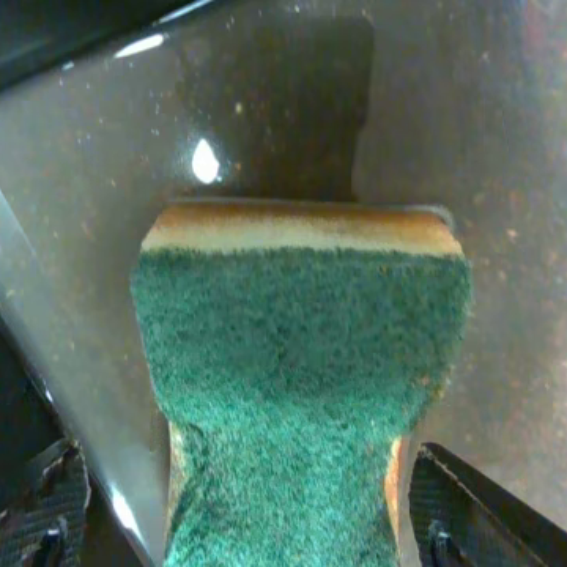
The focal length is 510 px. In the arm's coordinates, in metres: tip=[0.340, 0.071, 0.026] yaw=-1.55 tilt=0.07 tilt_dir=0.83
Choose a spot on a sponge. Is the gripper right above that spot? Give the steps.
Sponge: pixel (301, 298)
Spot straight below the gripper: (245, 463)
Error right in the image ≈ 0.009 m
Error up in the image ≈ 0.035 m
Image right, in the arm's axes = (cos(yaw), sin(yaw)) = (cos(-1.55), sin(-1.55)) = (0.021, -1.000)
Image up, in the arm's axes = (-sin(yaw), cos(yaw)) = (1.000, 0.021)
Move = error right · image right + error up · image up = 0.009 · (0.021, -1.000) + 0.035 · (1.000, 0.021) = (0.035, -0.008) m
Target = tip + move = (0.340, 0.071) + (0.035, -0.008) = (0.375, 0.063) m
Distance to move = √(0.035² + (-0.008)²) = 0.036 m
Lined up (within 0.02 m)? 0.036 ≥ 0.02, so no
